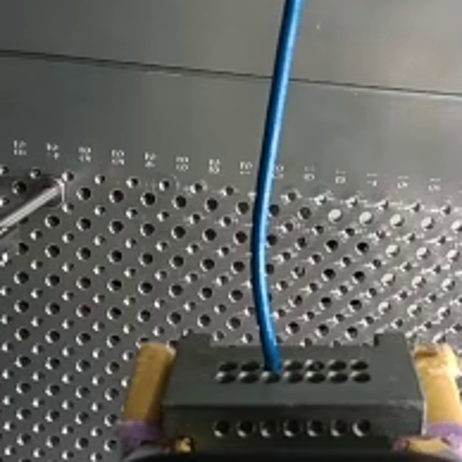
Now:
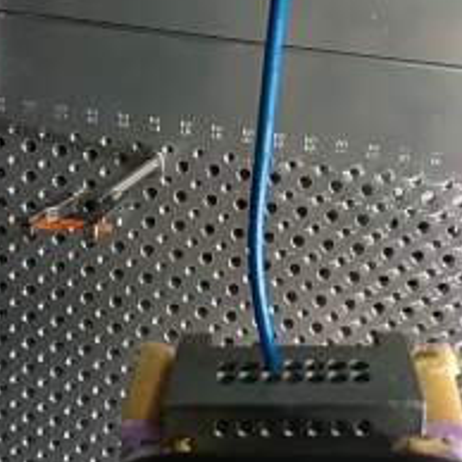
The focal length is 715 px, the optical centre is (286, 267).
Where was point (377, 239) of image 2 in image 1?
[287, 258]
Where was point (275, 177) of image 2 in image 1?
[181, 200]
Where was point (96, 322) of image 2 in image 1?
[3, 357]
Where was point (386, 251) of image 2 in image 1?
[297, 270]
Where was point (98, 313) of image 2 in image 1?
[5, 347]
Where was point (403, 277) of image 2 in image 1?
[316, 295]
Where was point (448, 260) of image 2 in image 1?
[359, 276]
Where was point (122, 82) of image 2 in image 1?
[16, 109]
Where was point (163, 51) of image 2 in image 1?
[56, 77]
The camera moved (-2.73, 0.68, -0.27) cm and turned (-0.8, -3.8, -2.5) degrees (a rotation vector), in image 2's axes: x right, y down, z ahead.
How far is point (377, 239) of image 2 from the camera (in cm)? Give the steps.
Match in image 1: (287, 258)
Lens distortion: small
Corrected for the turn = (287, 258) rotated by (0.8, 3.8, 2.5) degrees = (335, 249)
Parallax in x = 335 - 377 = -42 px
Pixels from centre = 335 - 286 = 49 px
Depth = (focal length * move right - pixels from centre * move ahead) / parallax = (715 * (-2.73) - 49 * (-0.27)) / (-42) = (-1951.95 - (-13.23)) / (-42) = -1938.72 / (-42) = 46.2 cm
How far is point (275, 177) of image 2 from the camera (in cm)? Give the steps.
Match in image 1: (181, 200)
Lens distortion: small
Corrected for the turn = (181, 200) rotated by (0.8, 3.8, 2.5) degrees = (232, 187)
Parallax in x = 232 - 275 = -43 px
Pixels from centre = 232 - 286 = -54 px
Depth = (focal length * move right - pixels from centre * move ahead) / parallax = (715 * (-2.73) - (-54) * (-0.27)) / (-43) = (-1951.95 - 14.58) / (-43) = -1966.53 / (-43) = 45.7 cm
